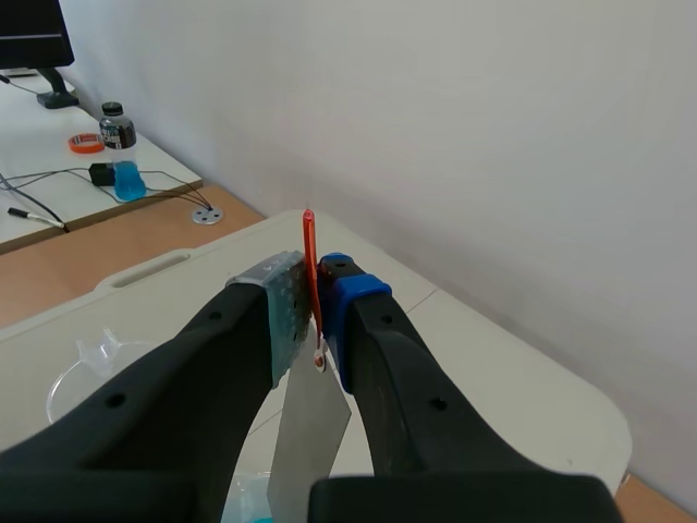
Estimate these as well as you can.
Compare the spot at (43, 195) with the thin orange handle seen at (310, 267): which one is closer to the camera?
the thin orange handle seen at (310, 267)
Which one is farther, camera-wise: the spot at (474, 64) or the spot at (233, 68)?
the spot at (233, 68)
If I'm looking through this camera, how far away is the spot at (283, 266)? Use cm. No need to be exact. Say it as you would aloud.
eleven centimetres
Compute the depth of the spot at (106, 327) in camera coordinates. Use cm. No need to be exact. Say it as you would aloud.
forty-six centimetres
